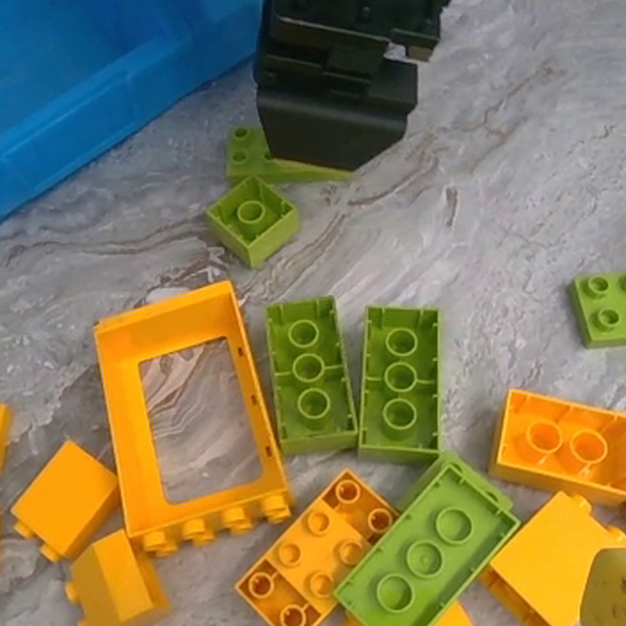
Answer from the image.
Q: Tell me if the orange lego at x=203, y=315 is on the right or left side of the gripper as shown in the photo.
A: left
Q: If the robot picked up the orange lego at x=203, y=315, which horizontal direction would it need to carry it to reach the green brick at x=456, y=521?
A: right
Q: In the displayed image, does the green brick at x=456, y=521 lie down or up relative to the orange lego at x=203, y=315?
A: down
